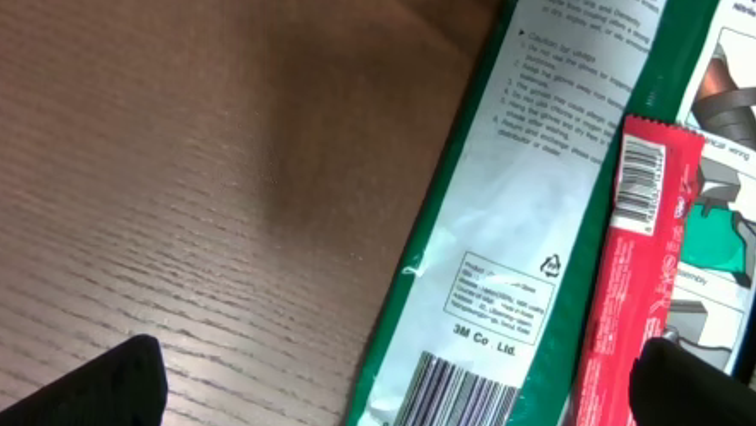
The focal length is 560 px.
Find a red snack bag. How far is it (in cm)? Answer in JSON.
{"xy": [661, 147], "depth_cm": 19.6}
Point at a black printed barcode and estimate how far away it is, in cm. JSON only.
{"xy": [455, 408], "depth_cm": 19.2}
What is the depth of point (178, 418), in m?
0.193
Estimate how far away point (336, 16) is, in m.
0.197
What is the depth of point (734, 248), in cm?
20.3
